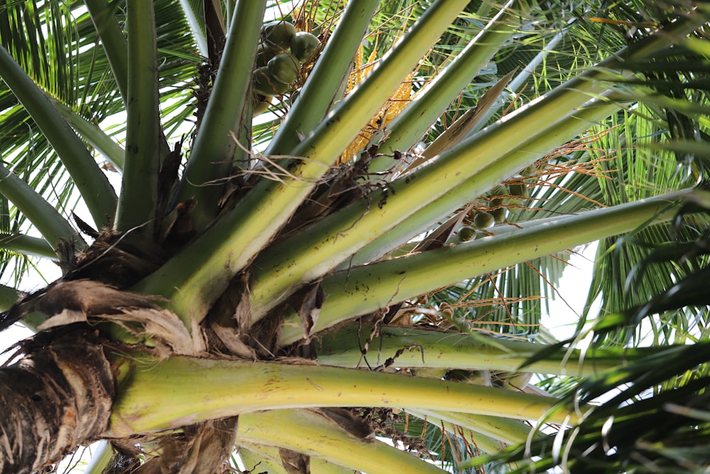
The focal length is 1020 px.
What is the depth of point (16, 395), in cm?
261.9
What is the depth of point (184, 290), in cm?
282.8
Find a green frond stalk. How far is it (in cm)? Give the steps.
Location: (295, 391)
Edges: (121, 391), (575, 416)
Span in pixels = √((575 − 121)² + (416 − 391)²) = 455 px
Physical span ≈ 127.5 cm
Distance from the camera = focal length × physical span ÷ span in pixels = 1020 × 127.5 ÷ 455 = 285.8 cm
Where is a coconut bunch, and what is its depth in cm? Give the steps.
Location: (280, 60)
Edges: (253, 114), (295, 28)
Span in pixels = √((295 − 253)² + (114 − 28)²) = 96 px
Physical span ≈ 34.7 cm
Distance from the camera = focal length × physical span ÷ span in pixels = 1020 × 34.7 ÷ 96 = 368.7 cm
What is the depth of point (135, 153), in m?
3.16
